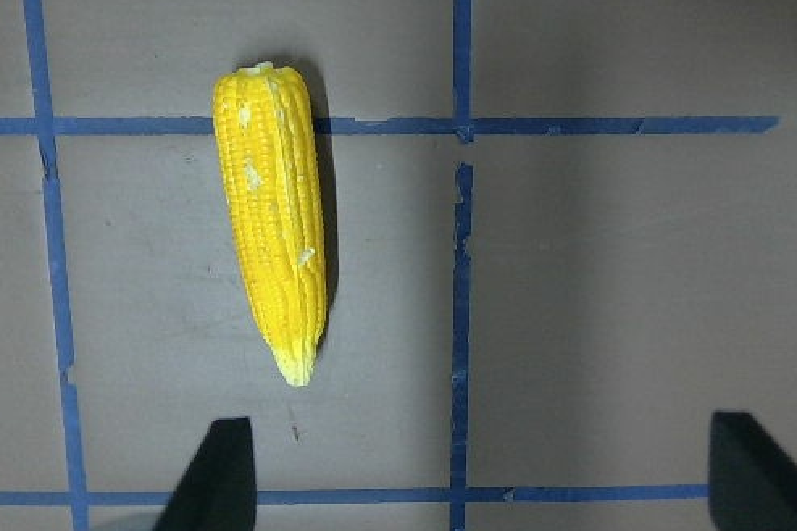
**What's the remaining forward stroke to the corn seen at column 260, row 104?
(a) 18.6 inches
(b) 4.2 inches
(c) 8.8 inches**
c

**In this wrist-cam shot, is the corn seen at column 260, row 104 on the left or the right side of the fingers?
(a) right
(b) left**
b

